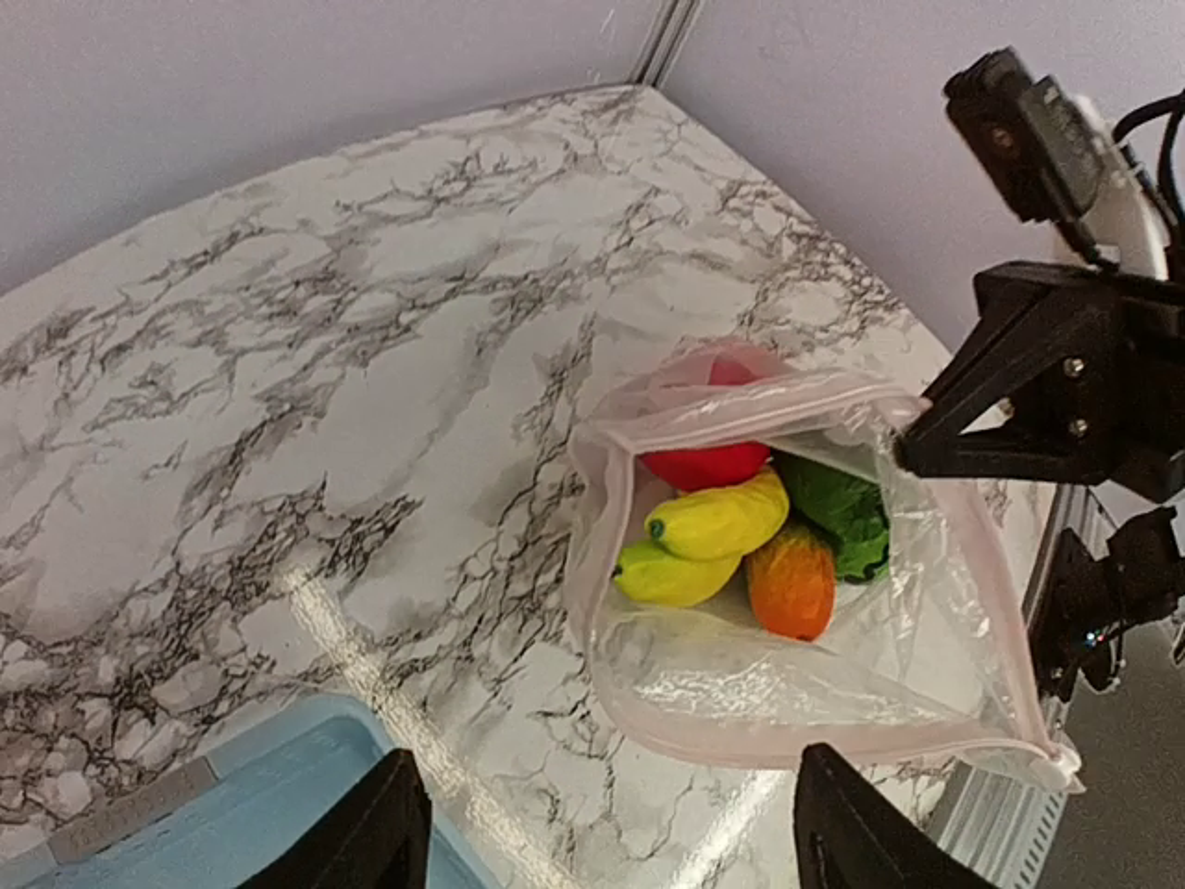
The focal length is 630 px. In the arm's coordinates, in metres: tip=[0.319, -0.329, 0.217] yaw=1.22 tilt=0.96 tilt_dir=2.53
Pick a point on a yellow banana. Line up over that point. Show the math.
Yellow banana: at (713, 523)
Where the gripper would land: (458, 765)
Offset right in the picture ~ 0.094 m
Offset up in the picture ~ 0.105 m
Picture right, in the arm's axes = (cos(yaw), sin(yaw)) = (cos(1.22), sin(1.22)) = (0.344, 0.939)
Picture up, in the arm's axes = (-sin(yaw), cos(yaw)) = (-0.939, 0.344)
Move = offset right * picture right + offset up * picture up = 0.094 * (0.344, 0.939) + 0.105 * (-0.939, 0.344) = (-0.066, 0.124) m
Target = tip + move = (0.319, -0.329) + (-0.066, 0.124) = (0.253, -0.205) m
Distance to move = sqrt((-0.066)**2 + 0.124**2) = 0.140 m
Already lined up (within 0.02 m)? 0.140 >= 0.02, so no
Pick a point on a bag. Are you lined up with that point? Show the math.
Bag: at (919, 667)
Where the gripper would land: (458, 765)
Offset right in the picture ~ 0.316 m
Offset up in the picture ~ 0.051 m
Picture right, in the arm's axes = (cos(yaw), sin(yaw)) = (cos(1.22), sin(1.22)) = (0.344, 0.939)
Picture up, in the arm's axes = (-sin(yaw), cos(yaw)) = (-0.939, 0.344)
Move = offset right * picture right + offset up * picture up = 0.316 * (0.344, 0.939) + 0.051 * (-0.939, 0.344) = (0.061, 0.314) m
Target = tip + move = (0.319, -0.329) + (0.061, 0.314) = (0.380, -0.015) m
Distance to move = sqrt(0.061**2 + 0.314**2) = 0.320 m
Lined up (within 0.02 m)? 0.320 >= 0.02, so no
